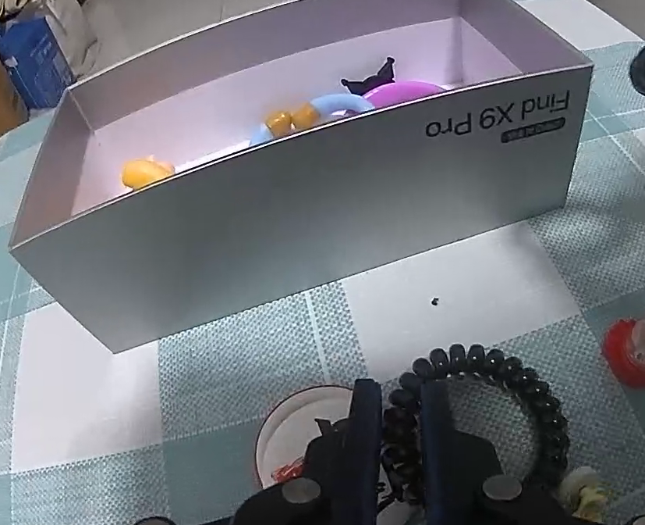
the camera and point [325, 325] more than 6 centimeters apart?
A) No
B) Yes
B)
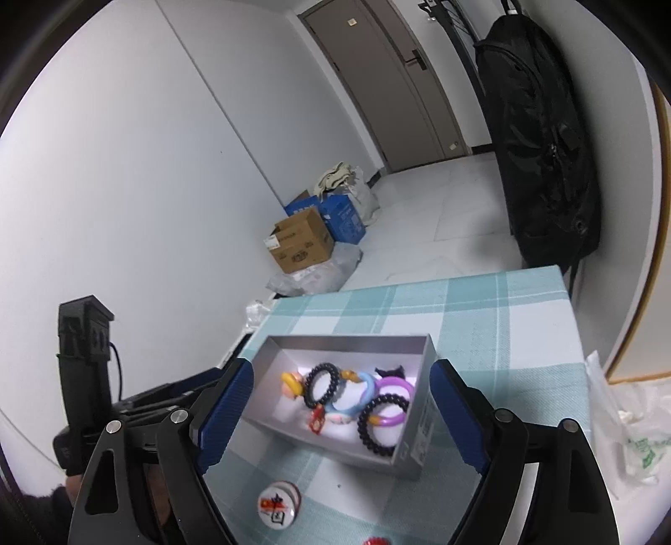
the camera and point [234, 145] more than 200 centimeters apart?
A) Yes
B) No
B)
